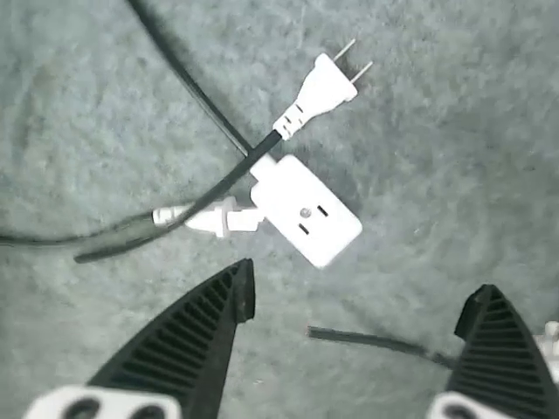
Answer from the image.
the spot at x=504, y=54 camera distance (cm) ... 19.2
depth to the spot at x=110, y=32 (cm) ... 18.4
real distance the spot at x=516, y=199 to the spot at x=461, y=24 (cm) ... 9.3
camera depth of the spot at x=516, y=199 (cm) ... 20.7
